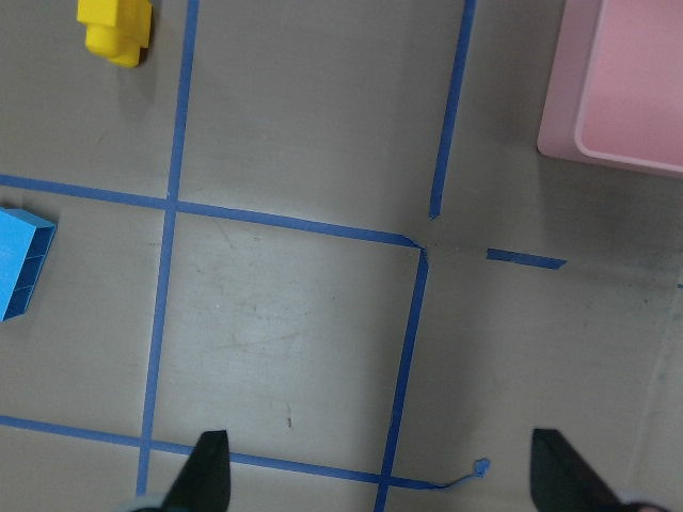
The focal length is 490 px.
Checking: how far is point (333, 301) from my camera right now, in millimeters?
I'd estimate 469 mm.
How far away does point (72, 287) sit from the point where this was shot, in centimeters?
Looks like 47.0 cm.
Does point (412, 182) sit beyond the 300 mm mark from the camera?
yes
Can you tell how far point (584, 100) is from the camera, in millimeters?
Looks like 343 mm.
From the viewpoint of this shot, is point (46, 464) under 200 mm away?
no
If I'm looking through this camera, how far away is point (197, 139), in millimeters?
450 mm, roughly.
